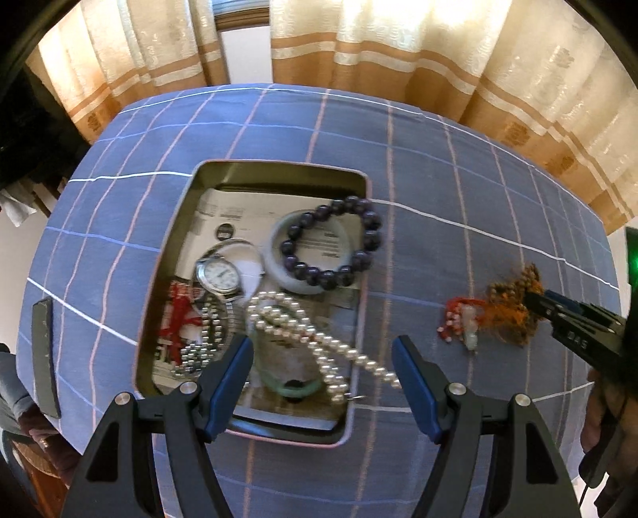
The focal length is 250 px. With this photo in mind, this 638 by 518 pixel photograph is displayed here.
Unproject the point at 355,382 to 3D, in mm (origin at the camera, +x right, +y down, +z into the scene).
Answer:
(20, 65, 135)

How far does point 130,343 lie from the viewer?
167 millimetres

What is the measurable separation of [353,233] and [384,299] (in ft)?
0.204

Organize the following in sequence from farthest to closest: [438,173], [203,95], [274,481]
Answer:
[203,95] → [438,173] → [274,481]

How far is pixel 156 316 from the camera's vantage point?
154 millimetres

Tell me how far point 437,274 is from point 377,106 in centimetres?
24.5

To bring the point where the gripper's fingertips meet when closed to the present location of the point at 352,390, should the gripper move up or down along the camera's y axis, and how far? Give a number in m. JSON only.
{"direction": "down", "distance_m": 0.034}

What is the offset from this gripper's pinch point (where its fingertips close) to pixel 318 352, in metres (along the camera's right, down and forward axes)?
(-0.001, 0.014, 0.016)

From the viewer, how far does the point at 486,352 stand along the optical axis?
0.606 feet

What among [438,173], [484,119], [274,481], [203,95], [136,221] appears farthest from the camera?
[484,119]

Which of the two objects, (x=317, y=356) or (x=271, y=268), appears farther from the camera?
(x=271, y=268)

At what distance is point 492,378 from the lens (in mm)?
176

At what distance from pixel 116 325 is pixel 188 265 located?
101mm

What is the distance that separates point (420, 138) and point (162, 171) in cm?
32.4

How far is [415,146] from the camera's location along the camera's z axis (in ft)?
0.851

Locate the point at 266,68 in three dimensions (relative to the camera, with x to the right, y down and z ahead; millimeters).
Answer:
(-172, -646, 552)

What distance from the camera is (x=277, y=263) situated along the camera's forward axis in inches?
7.59

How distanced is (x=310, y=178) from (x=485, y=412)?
0.200 m

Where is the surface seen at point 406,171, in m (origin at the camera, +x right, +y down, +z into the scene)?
(0.094, -0.114, 0.244)

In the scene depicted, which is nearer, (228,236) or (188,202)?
(188,202)

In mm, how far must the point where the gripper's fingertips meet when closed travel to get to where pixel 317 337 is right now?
21

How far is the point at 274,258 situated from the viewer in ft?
0.630

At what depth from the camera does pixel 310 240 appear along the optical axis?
0.209 meters

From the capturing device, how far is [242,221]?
0.212 m

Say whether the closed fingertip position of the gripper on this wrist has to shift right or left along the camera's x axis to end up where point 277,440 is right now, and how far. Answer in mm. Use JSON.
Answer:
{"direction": "left", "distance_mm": 26}

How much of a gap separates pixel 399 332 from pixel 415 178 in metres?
0.167

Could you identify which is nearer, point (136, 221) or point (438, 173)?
point (136, 221)
